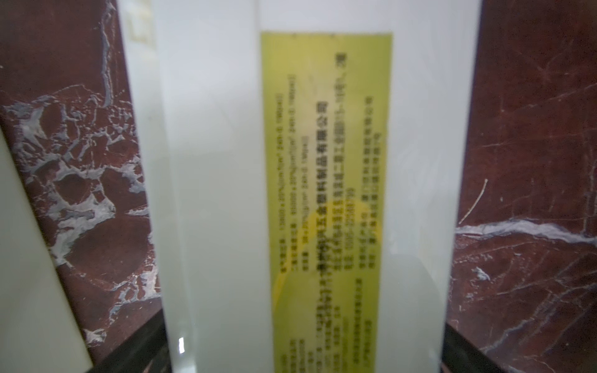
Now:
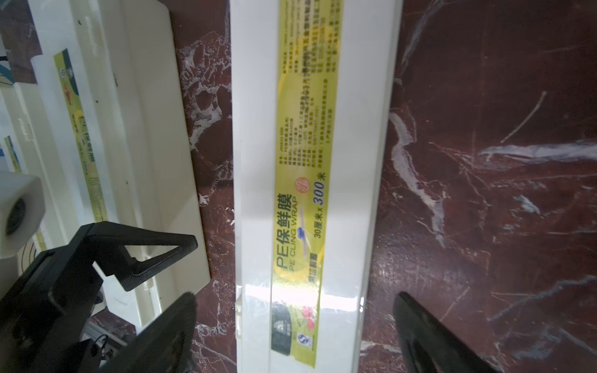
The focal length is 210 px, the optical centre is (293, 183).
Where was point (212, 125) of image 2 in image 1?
[97, 226]
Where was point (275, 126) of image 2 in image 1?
[270, 351]
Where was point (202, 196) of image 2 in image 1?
[92, 331]
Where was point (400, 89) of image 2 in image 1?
hidden
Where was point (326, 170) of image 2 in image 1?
out of view
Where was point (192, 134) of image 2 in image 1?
[54, 242]
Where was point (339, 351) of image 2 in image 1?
out of view
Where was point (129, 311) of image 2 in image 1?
out of view
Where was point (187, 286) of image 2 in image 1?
out of view
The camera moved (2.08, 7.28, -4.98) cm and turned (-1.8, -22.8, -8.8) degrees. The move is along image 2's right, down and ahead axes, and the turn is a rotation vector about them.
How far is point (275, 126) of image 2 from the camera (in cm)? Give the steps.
Same point in image 1: (270, 351)
Lens distortion: small, but non-square pixels can throw off triangulation
Depth by eye ≈ 11.2 cm
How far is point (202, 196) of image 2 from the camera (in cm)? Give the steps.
Same point in image 1: (92, 331)
Lens distortion: small, but non-square pixels can throw off triangulation
Depth by eye ≈ 28.5 cm
